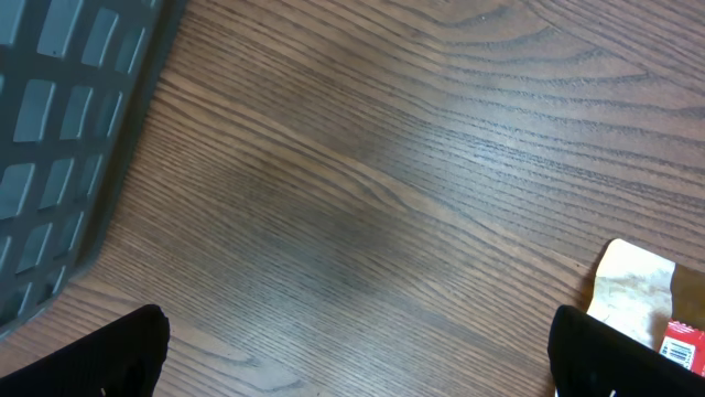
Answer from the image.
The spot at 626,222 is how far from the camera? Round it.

9 in

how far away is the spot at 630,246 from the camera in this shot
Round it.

9 in

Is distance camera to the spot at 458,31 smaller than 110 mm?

No

